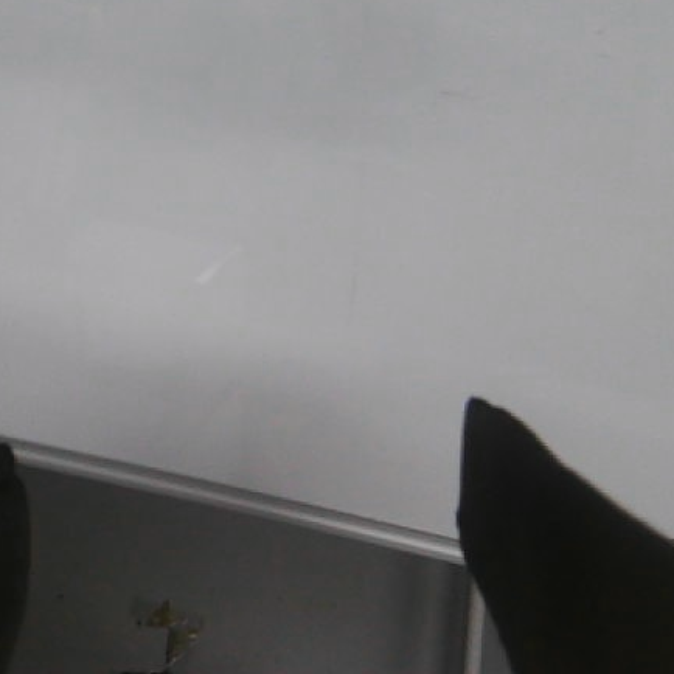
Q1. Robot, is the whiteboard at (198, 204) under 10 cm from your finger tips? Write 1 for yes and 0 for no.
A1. 0

